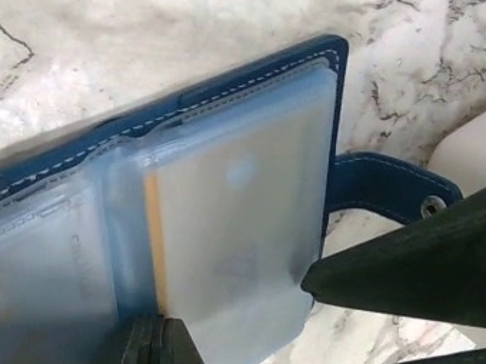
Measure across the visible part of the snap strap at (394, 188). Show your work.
True size ≈ 2.0 cm
Edges: (393, 219), (396, 158)
Size in pixels = √((396 − 393)² + (219 − 158)²) = 61 px
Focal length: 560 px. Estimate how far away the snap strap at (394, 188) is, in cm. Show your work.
Distance from the camera = focal length × true size ÷ size in pixels = 560 × 2.0 ÷ 61 = 18.4 cm
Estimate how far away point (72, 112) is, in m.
0.11
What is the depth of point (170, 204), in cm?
12.7
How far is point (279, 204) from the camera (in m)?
0.15
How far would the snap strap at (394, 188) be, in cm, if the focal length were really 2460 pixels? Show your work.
Distance from the camera = focal length × true size ÷ size in pixels = 2460 × 2.0 ÷ 61 = 80.7 cm
